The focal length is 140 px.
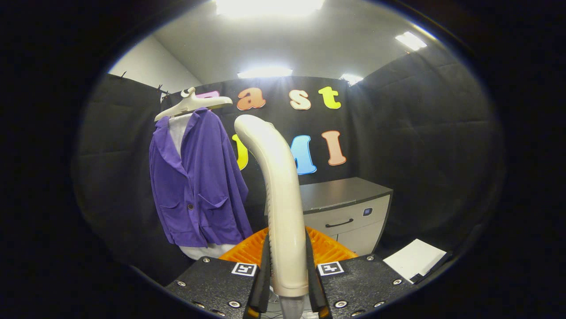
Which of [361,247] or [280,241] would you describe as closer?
[280,241]

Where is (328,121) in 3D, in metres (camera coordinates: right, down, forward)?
(0.328, -0.395, 1.065)

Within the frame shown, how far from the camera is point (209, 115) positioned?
1.438 ft

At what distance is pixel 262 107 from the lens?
1.006 metres

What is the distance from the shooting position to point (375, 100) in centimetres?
82.7

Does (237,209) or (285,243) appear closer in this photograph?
(285,243)

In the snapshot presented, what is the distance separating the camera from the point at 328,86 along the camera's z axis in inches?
43.05

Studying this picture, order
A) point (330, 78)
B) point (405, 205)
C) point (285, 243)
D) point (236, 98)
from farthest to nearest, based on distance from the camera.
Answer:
point (330, 78), point (236, 98), point (405, 205), point (285, 243)

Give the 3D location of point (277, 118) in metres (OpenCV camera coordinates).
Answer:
(-0.075, -0.397, 1.013)

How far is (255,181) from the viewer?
954mm

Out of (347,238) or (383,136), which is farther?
(383,136)

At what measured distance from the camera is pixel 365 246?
0.501 meters

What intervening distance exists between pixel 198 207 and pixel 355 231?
586mm

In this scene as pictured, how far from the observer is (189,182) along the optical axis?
0.395m

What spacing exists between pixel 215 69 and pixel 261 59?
3.531 ft

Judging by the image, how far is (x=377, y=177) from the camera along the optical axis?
92.1 cm

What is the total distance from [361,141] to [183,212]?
1238 mm

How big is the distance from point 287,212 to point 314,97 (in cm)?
120.2

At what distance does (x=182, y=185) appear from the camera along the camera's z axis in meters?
0.398

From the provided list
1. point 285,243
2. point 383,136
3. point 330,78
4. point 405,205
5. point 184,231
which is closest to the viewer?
point 285,243

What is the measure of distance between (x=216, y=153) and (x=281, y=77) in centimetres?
106.5

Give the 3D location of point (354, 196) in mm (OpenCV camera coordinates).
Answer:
(248, 134, 485)

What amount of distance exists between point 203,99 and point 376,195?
0.790 m
